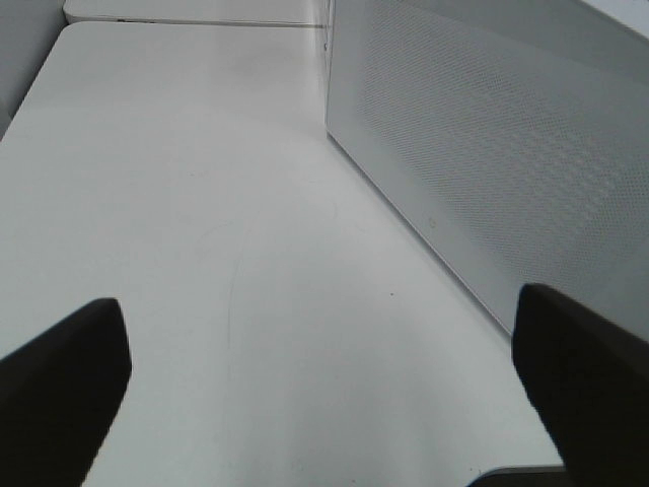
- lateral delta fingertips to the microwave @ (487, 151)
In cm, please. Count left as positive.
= -11.5
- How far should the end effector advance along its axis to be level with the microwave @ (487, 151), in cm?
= 23.1
